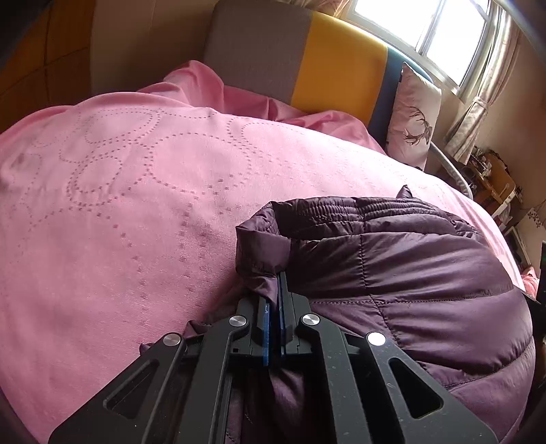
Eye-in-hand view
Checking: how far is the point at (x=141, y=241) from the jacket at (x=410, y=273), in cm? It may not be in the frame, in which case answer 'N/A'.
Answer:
16.2
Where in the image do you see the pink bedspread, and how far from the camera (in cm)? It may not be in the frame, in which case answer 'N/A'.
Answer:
(x=119, y=205), 12.2 cm
